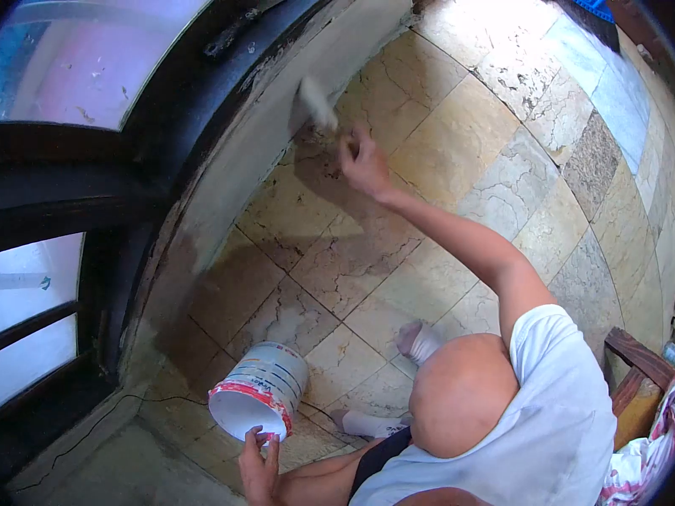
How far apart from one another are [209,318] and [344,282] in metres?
0.35

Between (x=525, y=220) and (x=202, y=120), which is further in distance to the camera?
(x=525, y=220)

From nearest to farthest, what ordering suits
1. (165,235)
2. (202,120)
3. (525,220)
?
(202,120) → (165,235) → (525,220)

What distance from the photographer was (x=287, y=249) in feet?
1.72

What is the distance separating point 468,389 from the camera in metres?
0.15

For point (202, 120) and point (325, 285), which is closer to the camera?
point (202, 120)

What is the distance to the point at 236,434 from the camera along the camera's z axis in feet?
1.42

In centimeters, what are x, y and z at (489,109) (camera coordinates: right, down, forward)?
(31.8, -29.6, 40.7)

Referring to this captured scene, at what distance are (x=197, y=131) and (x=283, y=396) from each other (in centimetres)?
46.0

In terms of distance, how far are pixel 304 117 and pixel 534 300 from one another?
1.554 feet

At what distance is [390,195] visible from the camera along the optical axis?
353 millimetres

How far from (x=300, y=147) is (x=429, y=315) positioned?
43.1 cm

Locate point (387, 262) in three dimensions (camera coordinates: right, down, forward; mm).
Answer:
(97, 19, 501)

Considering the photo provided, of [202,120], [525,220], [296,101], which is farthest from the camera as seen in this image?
[525,220]

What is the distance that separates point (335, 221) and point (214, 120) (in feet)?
0.96

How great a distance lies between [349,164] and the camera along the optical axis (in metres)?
0.37

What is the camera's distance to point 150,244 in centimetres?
32.0

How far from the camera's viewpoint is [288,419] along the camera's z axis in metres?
0.40

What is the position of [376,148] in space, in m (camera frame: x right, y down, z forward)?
(0.058, -0.152, 0.356)

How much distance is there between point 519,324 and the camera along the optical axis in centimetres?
18.6

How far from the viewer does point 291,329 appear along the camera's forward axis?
557 mm

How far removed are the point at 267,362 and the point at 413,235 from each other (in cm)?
39.1
